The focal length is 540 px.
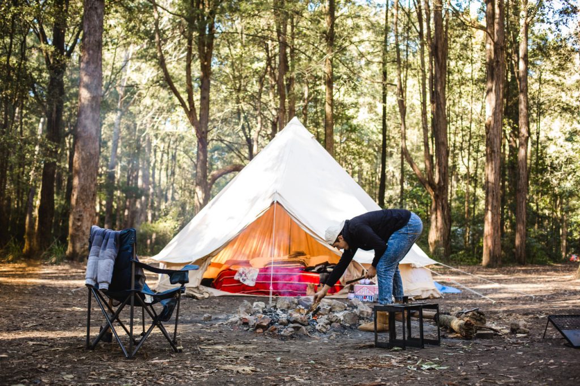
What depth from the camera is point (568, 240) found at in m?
24.8

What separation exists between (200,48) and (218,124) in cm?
938

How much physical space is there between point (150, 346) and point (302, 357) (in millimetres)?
1182

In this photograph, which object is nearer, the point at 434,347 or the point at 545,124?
the point at 434,347

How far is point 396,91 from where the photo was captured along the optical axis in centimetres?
1886

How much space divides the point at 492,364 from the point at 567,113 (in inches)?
700

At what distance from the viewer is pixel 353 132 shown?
70.3 feet

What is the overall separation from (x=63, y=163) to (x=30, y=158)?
9.66 ft

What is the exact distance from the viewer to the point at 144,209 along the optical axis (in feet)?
106

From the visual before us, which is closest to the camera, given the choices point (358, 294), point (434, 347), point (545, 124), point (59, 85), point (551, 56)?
point (434, 347)

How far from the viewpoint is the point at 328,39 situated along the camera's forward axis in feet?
45.5

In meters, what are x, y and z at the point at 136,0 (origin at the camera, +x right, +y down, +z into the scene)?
(-4.14, -5.20, 14.51)

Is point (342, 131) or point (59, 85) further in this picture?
point (342, 131)

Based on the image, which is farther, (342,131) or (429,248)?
(342,131)

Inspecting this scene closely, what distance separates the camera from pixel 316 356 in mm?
4020

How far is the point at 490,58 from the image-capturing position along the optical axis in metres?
13.6

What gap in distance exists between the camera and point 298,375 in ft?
11.2

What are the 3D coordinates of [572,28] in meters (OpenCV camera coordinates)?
(5.91, -3.43, 11.24)

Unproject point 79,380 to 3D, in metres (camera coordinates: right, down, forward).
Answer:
(-1.19, 1.06, 3.04)

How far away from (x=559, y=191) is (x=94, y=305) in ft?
51.7

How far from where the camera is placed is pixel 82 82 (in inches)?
417

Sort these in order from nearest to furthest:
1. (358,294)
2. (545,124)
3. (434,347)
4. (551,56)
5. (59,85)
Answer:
(434,347), (358,294), (59,85), (551,56), (545,124)

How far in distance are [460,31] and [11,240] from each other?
16.4 m
